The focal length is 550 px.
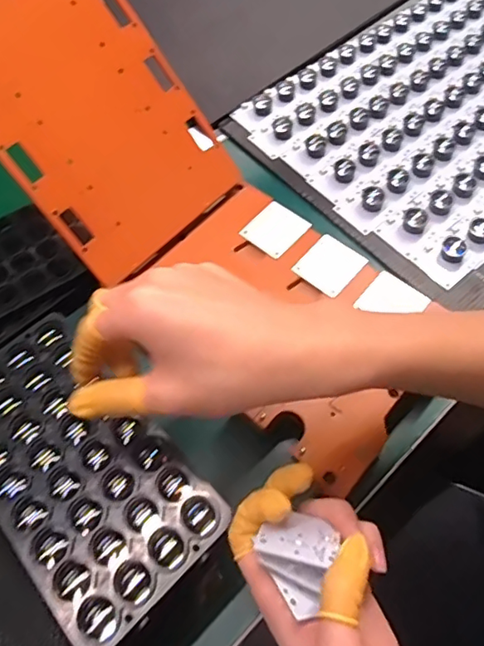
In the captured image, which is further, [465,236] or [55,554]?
[465,236]

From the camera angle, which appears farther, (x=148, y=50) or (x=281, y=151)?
(x=281, y=151)

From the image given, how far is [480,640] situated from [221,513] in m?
0.245

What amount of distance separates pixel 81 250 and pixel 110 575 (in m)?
0.227

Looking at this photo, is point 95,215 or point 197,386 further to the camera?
point 95,215

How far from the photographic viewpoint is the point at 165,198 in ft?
1.507

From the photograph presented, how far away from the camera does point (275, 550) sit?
0.981 feet

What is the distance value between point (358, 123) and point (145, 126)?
0.241m

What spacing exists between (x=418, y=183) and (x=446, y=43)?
0.235m

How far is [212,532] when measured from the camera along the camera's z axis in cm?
33.3

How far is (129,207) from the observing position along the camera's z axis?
44.2 cm

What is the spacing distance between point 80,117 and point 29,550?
0.979 ft

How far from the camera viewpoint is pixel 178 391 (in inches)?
11.15

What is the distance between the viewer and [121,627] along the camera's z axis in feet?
1.030

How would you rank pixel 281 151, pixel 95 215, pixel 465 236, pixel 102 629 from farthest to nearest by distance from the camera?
pixel 281 151 → pixel 465 236 → pixel 95 215 → pixel 102 629

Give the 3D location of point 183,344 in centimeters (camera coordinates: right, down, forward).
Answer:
(-2.9, 0.9, 27.7)

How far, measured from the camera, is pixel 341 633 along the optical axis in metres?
0.264

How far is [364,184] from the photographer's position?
524mm

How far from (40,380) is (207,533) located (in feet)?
0.502

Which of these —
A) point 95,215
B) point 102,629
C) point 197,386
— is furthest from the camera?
point 95,215

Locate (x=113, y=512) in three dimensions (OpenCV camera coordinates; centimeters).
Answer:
(-7.5, 10.7, 34.0)

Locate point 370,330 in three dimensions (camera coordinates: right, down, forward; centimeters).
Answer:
(6.9, 0.2, 29.5)

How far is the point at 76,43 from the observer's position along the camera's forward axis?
407 millimetres
